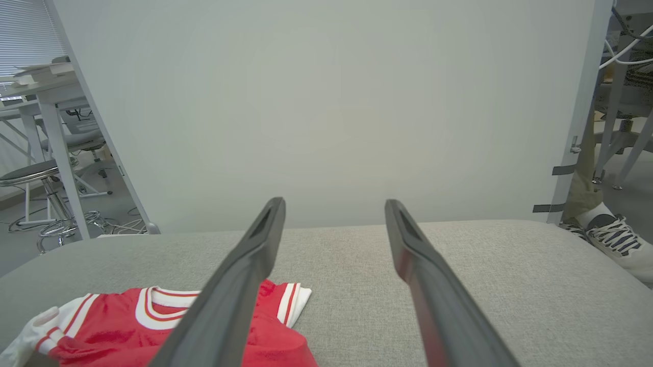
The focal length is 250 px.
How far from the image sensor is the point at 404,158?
576 millimetres

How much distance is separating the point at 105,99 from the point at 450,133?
0.91 m

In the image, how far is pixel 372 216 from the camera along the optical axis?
25.87 inches

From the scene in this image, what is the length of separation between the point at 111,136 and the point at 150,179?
166 millimetres

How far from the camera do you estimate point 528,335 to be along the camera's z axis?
0.23m

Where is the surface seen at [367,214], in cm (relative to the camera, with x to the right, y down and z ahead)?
(10.9, 8.4, 65.8)

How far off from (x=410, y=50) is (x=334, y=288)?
0.46 meters

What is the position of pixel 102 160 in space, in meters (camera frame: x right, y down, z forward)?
(-2.162, -0.222, 2.365)

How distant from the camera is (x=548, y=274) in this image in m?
0.30

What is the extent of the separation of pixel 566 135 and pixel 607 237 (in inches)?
16.09

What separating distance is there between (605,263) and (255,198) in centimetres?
70.3

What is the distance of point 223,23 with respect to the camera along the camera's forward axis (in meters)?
0.54

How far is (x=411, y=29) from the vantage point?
0.47 m

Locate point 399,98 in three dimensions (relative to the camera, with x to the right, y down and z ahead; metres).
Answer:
(0.154, -0.177, 0.524)

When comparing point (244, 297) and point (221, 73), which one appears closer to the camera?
point (244, 297)

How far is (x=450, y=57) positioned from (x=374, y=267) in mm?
419

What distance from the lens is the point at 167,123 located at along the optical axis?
0.67 meters

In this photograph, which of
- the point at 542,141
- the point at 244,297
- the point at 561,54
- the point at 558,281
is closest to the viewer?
the point at 244,297

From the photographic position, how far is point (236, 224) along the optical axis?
30.26 inches

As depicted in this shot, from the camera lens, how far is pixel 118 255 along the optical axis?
466 millimetres

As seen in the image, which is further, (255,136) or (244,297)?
(255,136)

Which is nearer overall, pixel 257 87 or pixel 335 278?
pixel 335 278

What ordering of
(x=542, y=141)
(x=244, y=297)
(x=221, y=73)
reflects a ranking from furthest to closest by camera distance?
(x=221, y=73)
(x=542, y=141)
(x=244, y=297)
